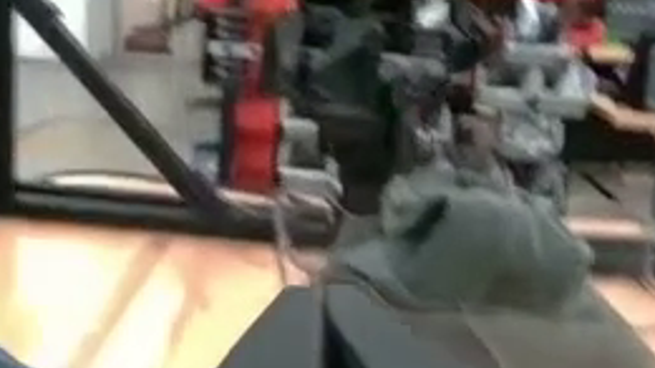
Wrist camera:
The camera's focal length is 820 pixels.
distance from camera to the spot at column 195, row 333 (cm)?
56.2 cm
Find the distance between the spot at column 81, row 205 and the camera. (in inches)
30.3 in
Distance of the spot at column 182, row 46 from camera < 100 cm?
no
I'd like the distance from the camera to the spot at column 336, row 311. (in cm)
9.5 cm
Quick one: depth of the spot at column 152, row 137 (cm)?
74.2 cm
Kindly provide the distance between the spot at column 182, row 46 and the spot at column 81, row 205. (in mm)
2141 mm
